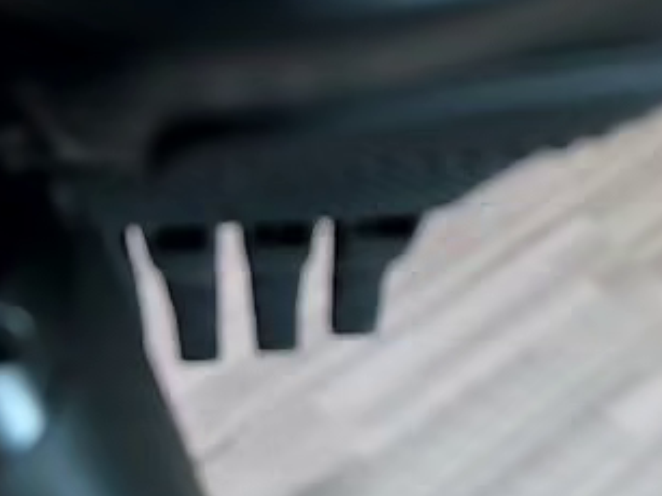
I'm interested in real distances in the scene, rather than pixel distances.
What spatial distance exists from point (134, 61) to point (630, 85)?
4.3cm

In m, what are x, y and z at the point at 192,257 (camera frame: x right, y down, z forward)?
(-0.026, 0.002, 0.119)

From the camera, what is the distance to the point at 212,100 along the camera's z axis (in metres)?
0.060

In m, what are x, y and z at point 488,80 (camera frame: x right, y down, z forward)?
(0.013, -0.014, 0.058)

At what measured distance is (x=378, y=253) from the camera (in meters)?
0.129

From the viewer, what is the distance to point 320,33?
0.181 ft

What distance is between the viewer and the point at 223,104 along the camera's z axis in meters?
0.060

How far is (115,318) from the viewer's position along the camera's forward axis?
0.257 feet

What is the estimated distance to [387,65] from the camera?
5.7 centimetres

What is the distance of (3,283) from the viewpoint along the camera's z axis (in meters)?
0.059

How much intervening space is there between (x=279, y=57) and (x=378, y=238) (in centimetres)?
7.0

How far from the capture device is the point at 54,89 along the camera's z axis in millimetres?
58

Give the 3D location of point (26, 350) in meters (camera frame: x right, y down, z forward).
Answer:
(-0.030, 0.010, 0.060)

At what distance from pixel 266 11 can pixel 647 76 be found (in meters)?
0.034

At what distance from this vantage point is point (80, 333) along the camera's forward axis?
0.068 metres
